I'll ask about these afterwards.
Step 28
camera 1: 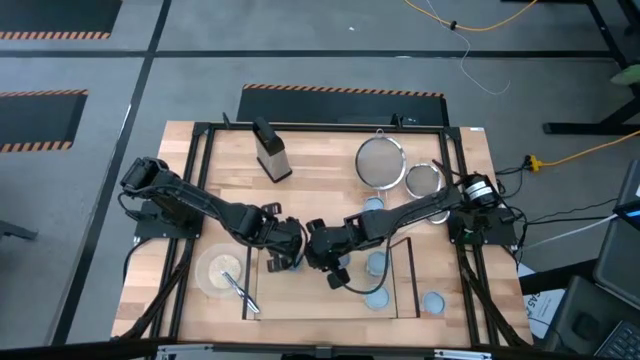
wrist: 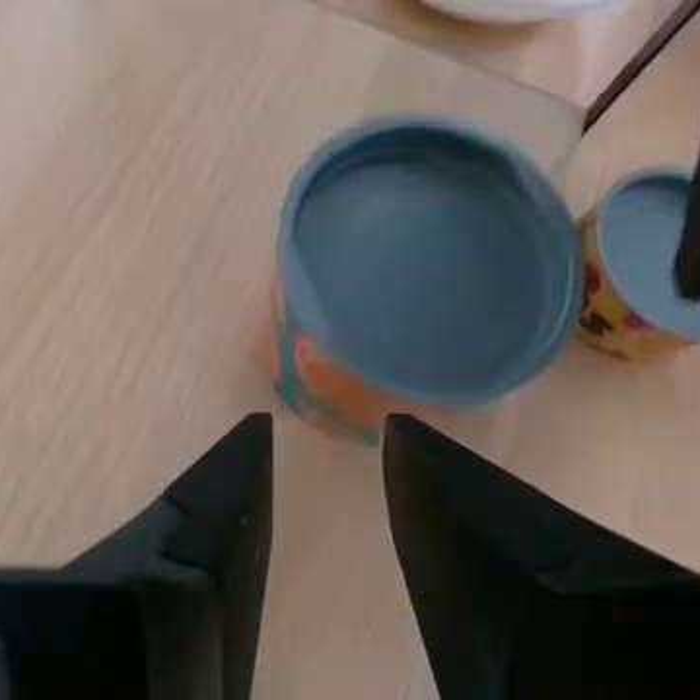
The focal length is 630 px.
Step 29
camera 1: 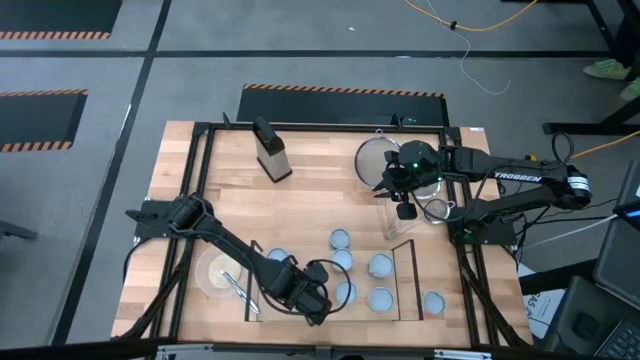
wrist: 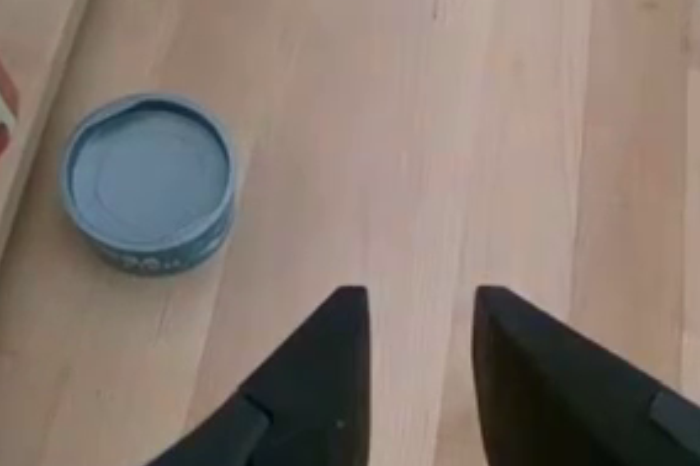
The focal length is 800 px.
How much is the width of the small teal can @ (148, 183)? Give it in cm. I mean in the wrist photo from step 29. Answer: 6.5 cm
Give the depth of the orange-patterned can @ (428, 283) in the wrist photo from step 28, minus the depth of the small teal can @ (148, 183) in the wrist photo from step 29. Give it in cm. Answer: -16.7 cm
